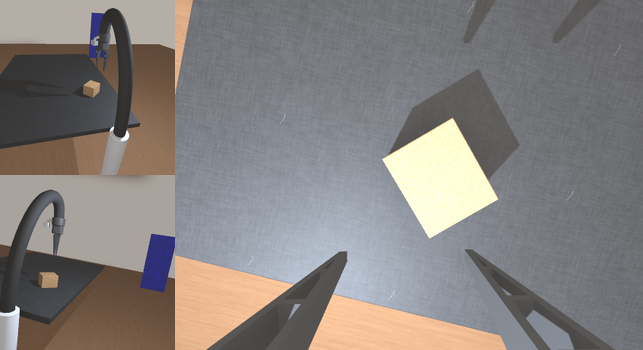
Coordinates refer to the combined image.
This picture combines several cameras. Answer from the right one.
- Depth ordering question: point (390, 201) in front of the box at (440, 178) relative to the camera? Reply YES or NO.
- NO
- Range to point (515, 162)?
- Roughly 0.341m.
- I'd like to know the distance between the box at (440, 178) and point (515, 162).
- Straight line: 0.126m.
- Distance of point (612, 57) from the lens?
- About 0.331m.
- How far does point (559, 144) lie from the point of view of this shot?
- That's 0.340m.
